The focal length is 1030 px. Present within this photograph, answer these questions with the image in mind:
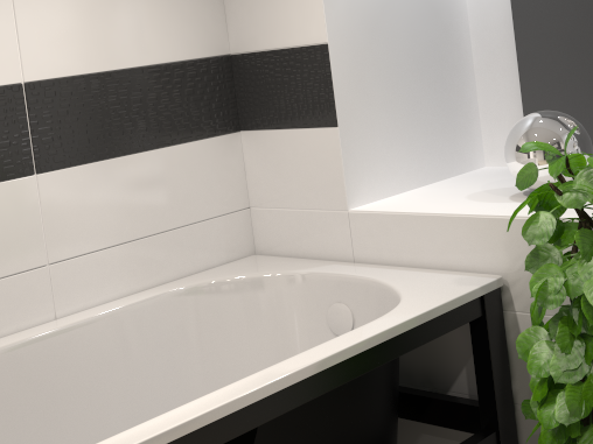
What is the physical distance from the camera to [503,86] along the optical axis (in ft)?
13.0

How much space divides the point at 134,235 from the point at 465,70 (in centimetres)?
145

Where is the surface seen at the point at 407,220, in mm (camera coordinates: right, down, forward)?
(346, -7, 3324)

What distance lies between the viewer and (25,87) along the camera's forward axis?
303cm

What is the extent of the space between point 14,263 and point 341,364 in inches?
41.4

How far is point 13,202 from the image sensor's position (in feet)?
9.91

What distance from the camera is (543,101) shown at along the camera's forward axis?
3.84 meters

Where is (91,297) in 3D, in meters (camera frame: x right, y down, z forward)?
(-0.64, 0.24, 3.25)

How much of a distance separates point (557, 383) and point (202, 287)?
1.21 meters

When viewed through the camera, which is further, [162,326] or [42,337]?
[162,326]

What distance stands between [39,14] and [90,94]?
12.2 inches

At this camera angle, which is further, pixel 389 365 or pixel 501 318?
pixel 501 318

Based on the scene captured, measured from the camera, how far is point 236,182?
372 cm

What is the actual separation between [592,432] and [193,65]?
1.72 m

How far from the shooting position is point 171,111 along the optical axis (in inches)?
137

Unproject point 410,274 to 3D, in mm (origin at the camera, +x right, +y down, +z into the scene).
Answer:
(342, 155, 3249)

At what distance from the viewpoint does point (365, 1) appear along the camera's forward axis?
352cm

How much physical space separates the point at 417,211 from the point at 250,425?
116 cm

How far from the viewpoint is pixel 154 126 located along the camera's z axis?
342cm

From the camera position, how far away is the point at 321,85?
11.3 feet

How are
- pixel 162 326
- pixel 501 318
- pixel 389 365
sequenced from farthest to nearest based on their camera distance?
pixel 162 326, pixel 501 318, pixel 389 365

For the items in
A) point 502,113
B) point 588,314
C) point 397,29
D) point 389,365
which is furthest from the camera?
point 502,113

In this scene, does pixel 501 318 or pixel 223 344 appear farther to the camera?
pixel 223 344
